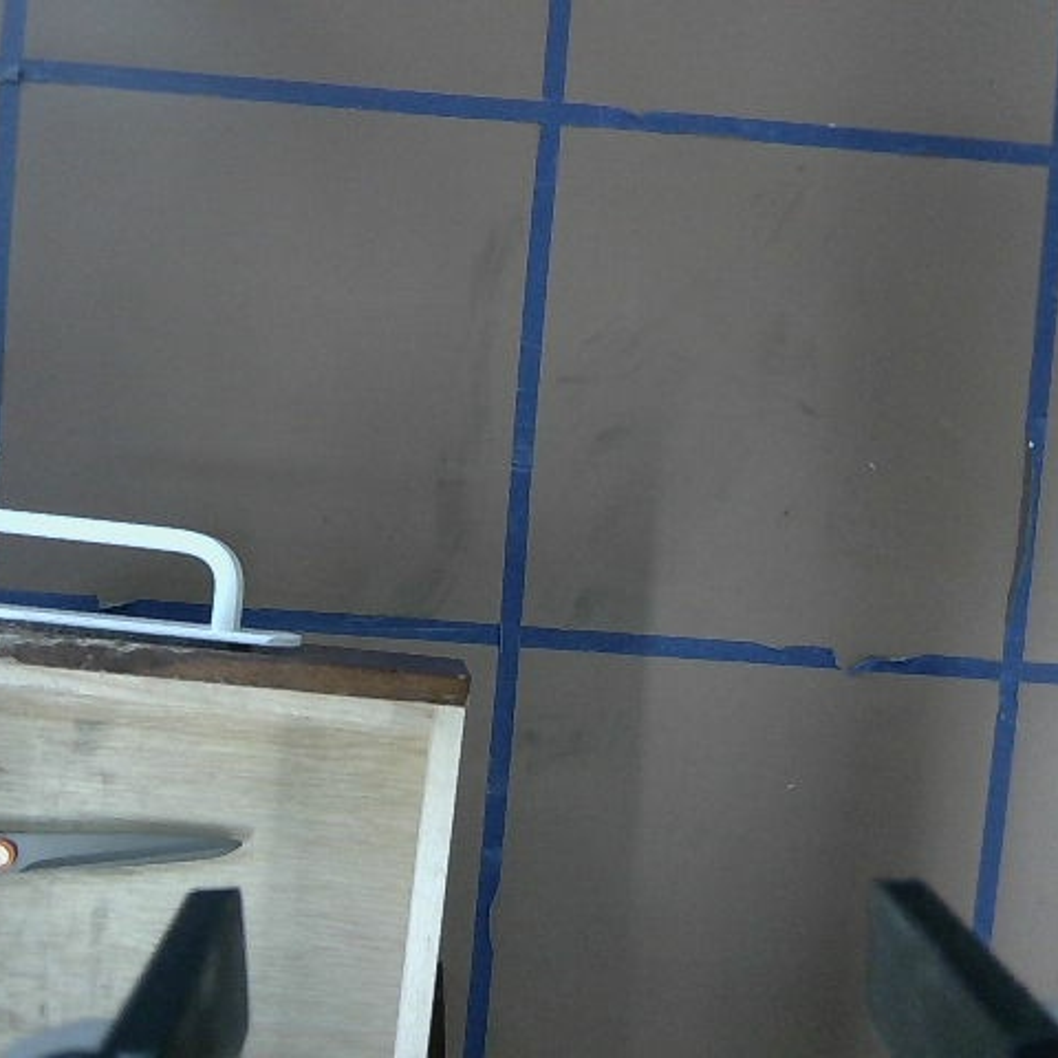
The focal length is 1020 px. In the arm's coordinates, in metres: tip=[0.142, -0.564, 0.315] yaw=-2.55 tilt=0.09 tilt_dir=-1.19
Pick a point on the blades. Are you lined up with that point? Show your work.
Blades: at (93, 849)
Spot straight below the gripper: (487, 653)
Gap right in the picture ≈ -0.141 m
Gap up in the picture ≈ -0.050 m
Picture right, in the arm's axes = (cos(yaw), sin(yaw)) = (cos(-2.55), sin(-2.55)) = (-0.830, -0.558)
Picture up, in the arm's axes = (-sin(yaw), cos(yaw)) = (0.558, -0.830)
Move = gap right · picture right + gap up · picture up = -0.141 · (-0.830, -0.558) + (-0.050) · (0.558, -0.830) = (0.089, 0.120) m
Target = tip + move = (0.142, -0.564) + (0.089, 0.120) = (0.231, -0.444) m
Length of the move = √(0.089² + 0.120²) = 0.149 m
Lined up (within 0.02 m)? 0.149 ≥ 0.02, so no
